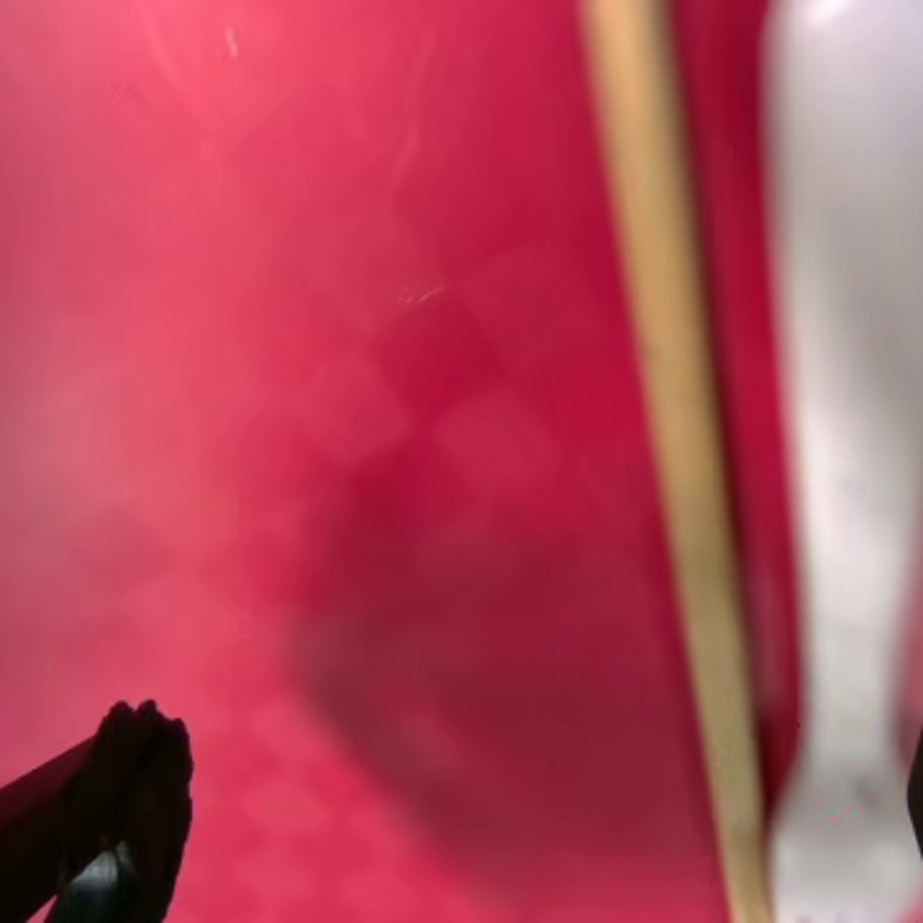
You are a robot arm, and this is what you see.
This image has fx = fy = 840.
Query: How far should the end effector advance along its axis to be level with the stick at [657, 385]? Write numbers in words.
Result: Two centimetres
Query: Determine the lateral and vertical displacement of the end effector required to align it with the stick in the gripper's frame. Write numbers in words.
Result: One centimetre to the right, then four centimetres up
